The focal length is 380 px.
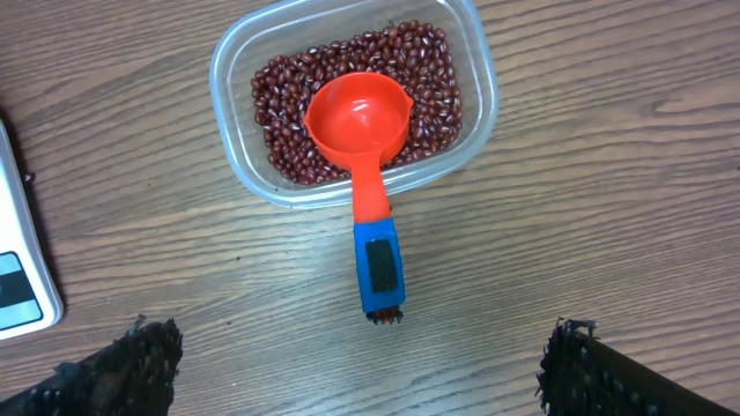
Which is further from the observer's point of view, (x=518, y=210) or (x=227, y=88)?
(x=518, y=210)

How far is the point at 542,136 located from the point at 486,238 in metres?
0.09

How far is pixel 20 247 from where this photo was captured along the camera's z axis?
10.70 inches

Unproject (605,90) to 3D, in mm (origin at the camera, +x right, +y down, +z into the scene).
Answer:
(180, -87, 281)

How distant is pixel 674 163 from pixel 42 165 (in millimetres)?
488

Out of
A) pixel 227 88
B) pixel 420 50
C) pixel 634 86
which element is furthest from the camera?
pixel 634 86

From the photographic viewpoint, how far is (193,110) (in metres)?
0.29

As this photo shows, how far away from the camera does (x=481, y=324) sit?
0.29m

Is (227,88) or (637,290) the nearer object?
(227,88)

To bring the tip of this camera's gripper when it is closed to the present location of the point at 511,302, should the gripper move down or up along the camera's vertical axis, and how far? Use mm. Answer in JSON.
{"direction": "down", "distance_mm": 39}

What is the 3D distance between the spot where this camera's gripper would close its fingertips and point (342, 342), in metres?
0.21

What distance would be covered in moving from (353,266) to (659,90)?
0.27 metres

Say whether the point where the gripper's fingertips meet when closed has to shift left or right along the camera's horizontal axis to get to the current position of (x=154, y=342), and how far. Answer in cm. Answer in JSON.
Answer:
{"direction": "left", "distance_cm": 4.7}

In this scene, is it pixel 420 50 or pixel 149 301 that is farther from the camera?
pixel 149 301

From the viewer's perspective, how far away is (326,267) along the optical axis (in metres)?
0.29

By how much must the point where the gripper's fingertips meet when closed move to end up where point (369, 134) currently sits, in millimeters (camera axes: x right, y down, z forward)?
(2, -83, 156)

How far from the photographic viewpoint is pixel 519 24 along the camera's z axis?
0.923 ft

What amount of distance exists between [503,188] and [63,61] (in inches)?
13.96

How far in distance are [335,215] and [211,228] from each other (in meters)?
0.10

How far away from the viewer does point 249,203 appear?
0.950 feet

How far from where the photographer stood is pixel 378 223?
199mm

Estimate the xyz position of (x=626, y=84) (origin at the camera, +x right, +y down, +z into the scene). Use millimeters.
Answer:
(196, -92, 281)

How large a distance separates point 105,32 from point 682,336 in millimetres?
503

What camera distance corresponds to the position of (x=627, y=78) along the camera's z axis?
11.05 inches

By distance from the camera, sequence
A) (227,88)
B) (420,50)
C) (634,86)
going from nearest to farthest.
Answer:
(227,88) → (420,50) → (634,86)

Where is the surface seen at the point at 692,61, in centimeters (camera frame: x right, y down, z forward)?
(24.4, -10.8, 27.9)

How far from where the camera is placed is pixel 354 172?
0.21 metres
